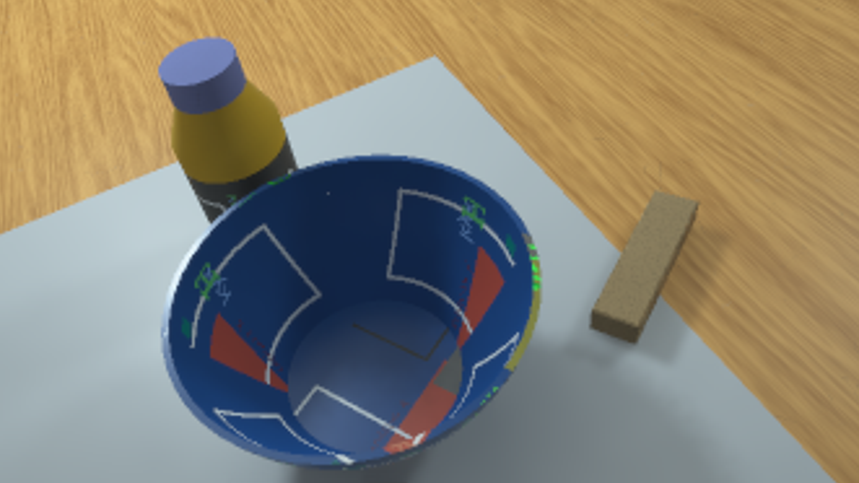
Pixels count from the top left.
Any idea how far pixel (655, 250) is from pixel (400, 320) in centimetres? roughly 10.5 cm
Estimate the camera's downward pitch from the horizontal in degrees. roughly 48 deg
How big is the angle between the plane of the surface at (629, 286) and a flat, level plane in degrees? roughly 0 deg
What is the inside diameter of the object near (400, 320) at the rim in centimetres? roughly 12.2 cm
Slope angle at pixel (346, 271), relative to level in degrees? roughly 60 deg
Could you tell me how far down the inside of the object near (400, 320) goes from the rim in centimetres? roughly 5.5 cm
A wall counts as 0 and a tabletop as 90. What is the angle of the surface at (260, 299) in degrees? roughly 28 deg
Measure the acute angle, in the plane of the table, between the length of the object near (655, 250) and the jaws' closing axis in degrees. roughly 57 deg
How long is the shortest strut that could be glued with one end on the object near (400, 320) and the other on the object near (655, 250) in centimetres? roughly 4.1 cm
